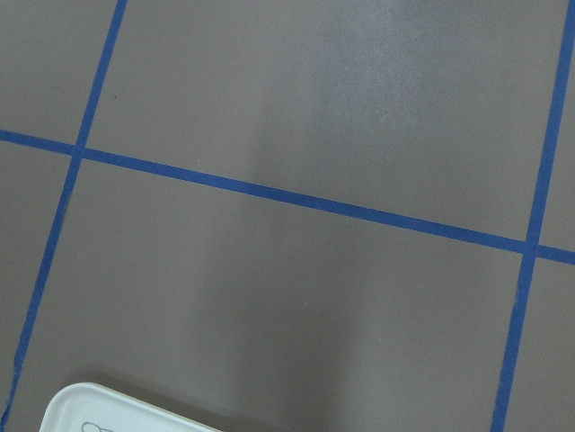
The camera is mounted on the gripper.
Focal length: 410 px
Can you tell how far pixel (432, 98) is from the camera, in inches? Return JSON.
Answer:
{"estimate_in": 14.0}
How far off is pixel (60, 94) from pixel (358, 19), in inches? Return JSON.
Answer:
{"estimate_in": 11.3}
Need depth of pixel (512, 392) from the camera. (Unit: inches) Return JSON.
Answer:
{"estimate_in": 12.9}
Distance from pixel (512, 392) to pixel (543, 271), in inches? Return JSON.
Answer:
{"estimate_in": 3.9}
